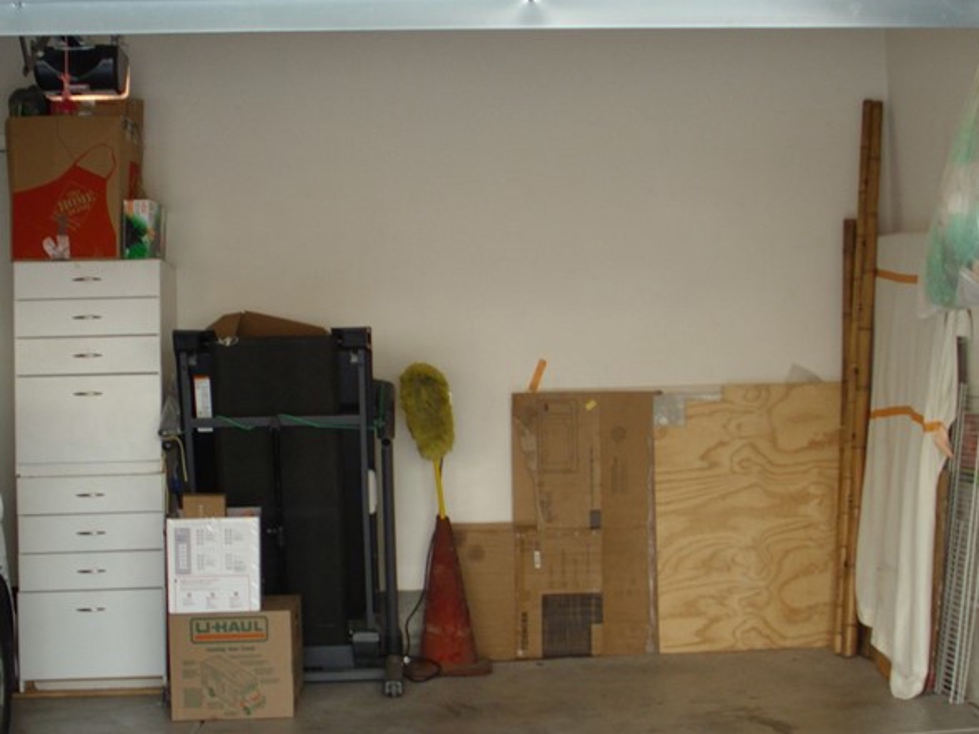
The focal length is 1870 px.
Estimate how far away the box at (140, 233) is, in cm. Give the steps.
Edge pixels: (143, 198), (143, 260)
Real size ≈ 26.1 cm
Apparent size = 260 - 198 = 62 px
Distance from the camera = focal length × real size / apparent size = 1870 × 26.1 / 62 = 787.2 cm
